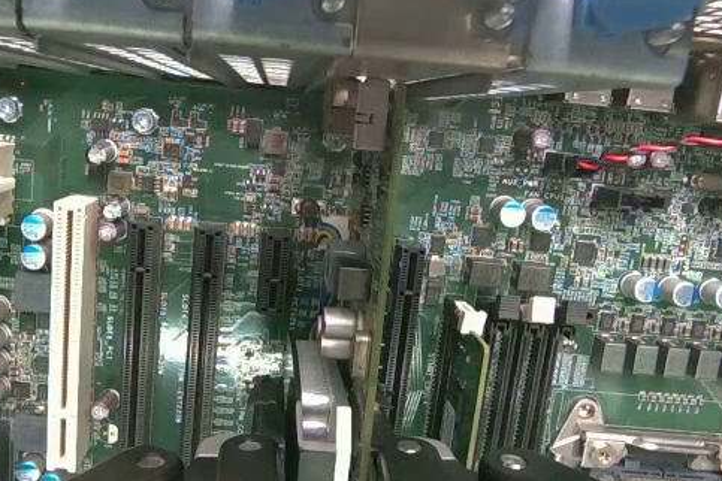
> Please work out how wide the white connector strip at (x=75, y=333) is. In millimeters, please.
14 mm.
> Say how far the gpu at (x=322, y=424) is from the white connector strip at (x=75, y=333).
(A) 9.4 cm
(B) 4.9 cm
A
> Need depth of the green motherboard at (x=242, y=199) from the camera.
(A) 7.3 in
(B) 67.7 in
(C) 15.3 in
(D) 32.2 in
A
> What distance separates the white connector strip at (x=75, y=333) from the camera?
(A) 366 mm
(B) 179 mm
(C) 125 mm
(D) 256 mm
B
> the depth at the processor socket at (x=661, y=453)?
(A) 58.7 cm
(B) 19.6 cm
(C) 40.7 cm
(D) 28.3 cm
B
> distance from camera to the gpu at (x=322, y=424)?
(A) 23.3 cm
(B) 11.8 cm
B
